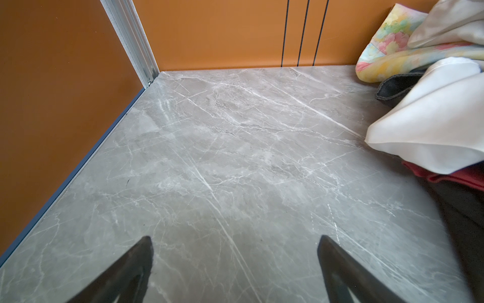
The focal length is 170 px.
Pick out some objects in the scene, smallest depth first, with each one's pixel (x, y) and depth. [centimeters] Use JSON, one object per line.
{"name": "black cloth", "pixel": [390, 92], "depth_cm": 23.1}
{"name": "yellow floral cloth", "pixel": [387, 54], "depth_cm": 29.4}

